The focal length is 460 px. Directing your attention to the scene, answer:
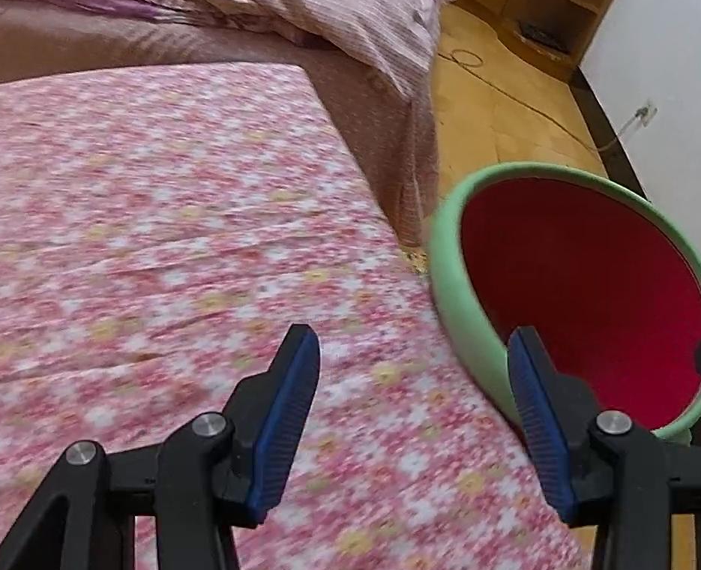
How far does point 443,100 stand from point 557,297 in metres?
1.383

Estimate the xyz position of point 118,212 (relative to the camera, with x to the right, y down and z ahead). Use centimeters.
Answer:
(-14.5, -3.9, 25.9)

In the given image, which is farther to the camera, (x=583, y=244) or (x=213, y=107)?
(x=583, y=244)

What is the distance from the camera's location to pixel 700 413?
23.2cm

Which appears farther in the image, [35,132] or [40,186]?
[35,132]

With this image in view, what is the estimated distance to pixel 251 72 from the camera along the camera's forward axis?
0.391m

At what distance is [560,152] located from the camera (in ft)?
5.229

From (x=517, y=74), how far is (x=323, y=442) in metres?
2.262

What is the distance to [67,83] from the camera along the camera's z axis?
1.065 ft

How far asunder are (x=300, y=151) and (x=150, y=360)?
189 millimetres

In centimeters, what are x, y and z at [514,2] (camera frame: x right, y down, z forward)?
(91.3, -161.6, 217.4)

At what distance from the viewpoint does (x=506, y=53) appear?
7.043ft

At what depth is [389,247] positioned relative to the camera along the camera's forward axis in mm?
287

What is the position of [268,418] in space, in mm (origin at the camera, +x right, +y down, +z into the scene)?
(-16, 26, 87)

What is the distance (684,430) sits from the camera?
23.2 cm

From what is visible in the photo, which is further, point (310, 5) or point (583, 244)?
point (310, 5)

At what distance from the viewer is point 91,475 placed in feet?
0.228

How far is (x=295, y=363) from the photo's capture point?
0.351ft

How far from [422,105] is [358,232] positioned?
0.511 meters

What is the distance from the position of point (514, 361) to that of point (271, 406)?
62 mm

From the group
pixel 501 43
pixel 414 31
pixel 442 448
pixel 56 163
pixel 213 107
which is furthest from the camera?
pixel 501 43

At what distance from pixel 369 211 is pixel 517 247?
0.571 feet

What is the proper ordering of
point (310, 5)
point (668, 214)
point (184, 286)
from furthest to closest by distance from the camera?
point (668, 214) > point (310, 5) > point (184, 286)
